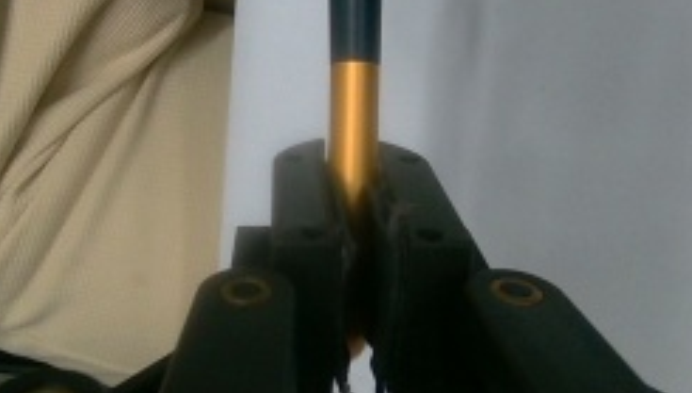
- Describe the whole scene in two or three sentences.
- A black gripper holds a slim rod that is gold or orange near the jaws and dark further out. Behind it is a plain pale grey surface, with cream, textured fabric lying in folds on the left.
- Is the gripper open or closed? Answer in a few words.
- Closed on an object.
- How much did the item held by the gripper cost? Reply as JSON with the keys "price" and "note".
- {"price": null, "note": "The price can't be told from the photo."}
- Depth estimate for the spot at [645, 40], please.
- 19.9 cm
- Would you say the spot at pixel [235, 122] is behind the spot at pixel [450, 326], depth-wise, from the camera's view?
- yes
